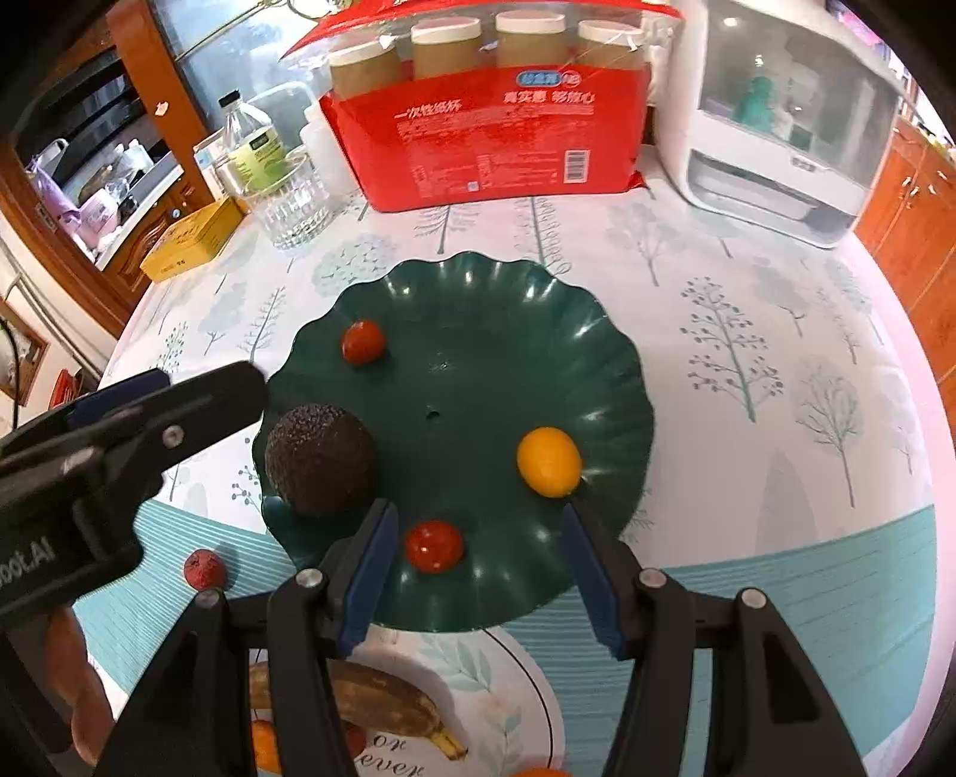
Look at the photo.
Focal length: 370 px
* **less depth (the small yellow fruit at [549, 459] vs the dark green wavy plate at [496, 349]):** The small yellow fruit.
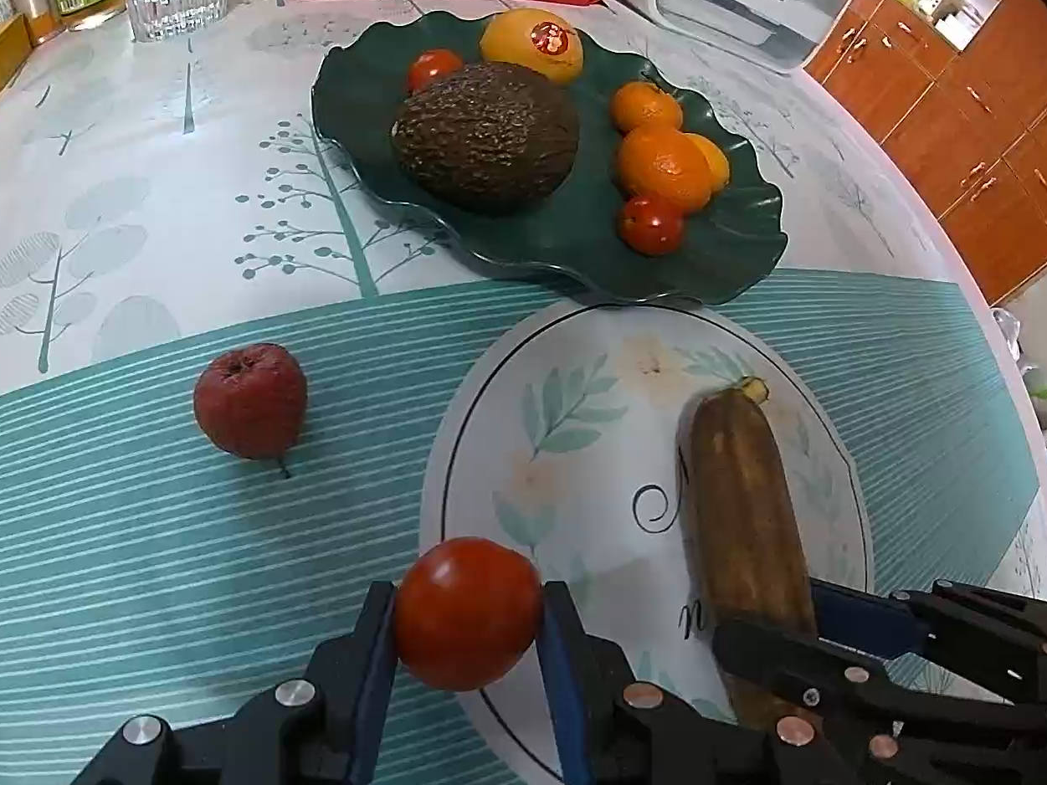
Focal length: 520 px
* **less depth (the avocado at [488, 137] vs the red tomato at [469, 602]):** The red tomato.
